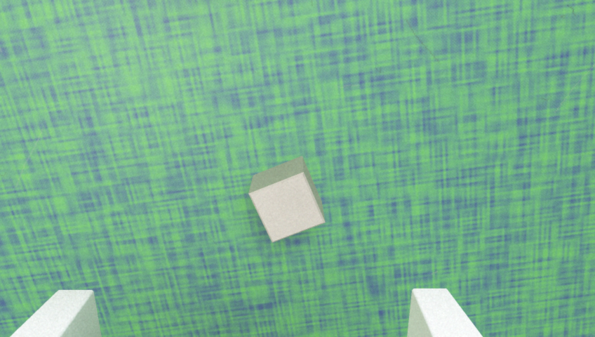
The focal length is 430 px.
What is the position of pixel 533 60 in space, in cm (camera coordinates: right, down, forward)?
(12.2, -5.5, 22.1)

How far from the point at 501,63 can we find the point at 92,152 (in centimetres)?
22.1

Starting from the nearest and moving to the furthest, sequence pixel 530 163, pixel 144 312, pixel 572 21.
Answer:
pixel 572 21, pixel 530 163, pixel 144 312

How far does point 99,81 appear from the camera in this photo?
0.222m

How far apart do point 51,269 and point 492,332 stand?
27.5 centimetres

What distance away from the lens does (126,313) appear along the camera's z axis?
266 mm

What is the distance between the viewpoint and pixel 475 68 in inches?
8.74

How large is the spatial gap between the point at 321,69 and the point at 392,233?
0.339 ft

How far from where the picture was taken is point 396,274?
26.0cm

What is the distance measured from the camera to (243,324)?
27.0 cm

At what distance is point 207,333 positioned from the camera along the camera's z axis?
27.2 centimetres

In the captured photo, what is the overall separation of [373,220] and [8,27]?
21.5 cm

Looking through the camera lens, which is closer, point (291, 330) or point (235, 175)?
point (235, 175)

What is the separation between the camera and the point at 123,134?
231 millimetres

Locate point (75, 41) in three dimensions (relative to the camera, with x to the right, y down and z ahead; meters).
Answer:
(-0.111, -0.064, 0.215)

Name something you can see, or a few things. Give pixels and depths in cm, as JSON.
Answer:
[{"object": "cube", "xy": [286, 199], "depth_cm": 21.2}]

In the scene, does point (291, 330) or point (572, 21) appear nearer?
point (572, 21)

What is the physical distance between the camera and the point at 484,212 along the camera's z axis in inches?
9.75
